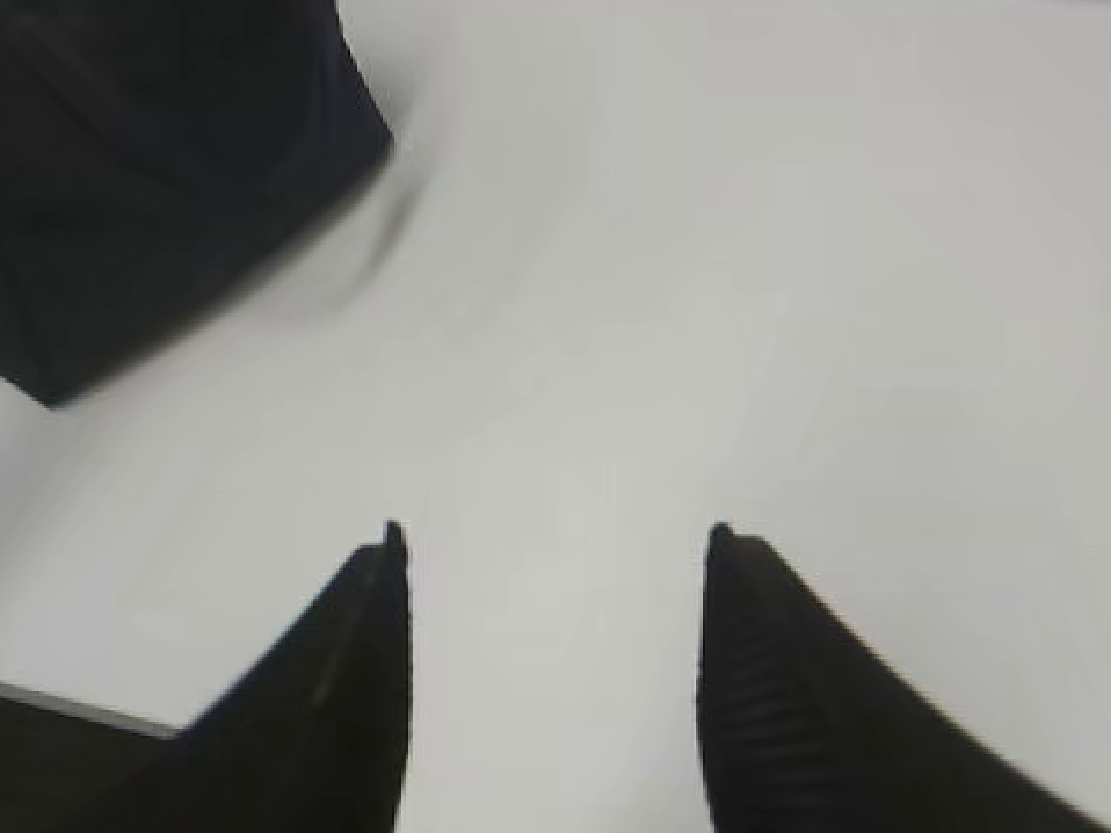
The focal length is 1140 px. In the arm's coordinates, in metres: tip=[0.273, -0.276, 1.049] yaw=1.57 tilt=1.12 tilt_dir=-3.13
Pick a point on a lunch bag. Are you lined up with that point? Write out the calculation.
Lunch bag: at (59, 98)
Where the gripper would land if lowered vertically: below the picture
Offset right in the picture ≈ -0.178 m
Offset up in the picture ≈ 0.295 m
Picture right, in the arm's axes = (cos(yaw), sin(yaw)) = (cos(1.57), sin(1.57)) = (0.001, 1.000)
Picture up, in the arm's axes = (-sin(yaw), cos(yaw)) = (-1.000, 0.001)
Move = offset right · picture right + offset up · picture up = -0.178 · (0.001, 1.000) + 0.295 · (-1.000, 0.001) = (-0.295, -0.178) m
Target = tip + move = (0.273, -0.276) + (-0.295, -0.178) = (-0.022, -0.454) m
Length of the move = √((-0.295)² + (-0.178)²) = 0.345 m
Lined up (within 0.02 m)? 0.345 ≥ 0.02, so no
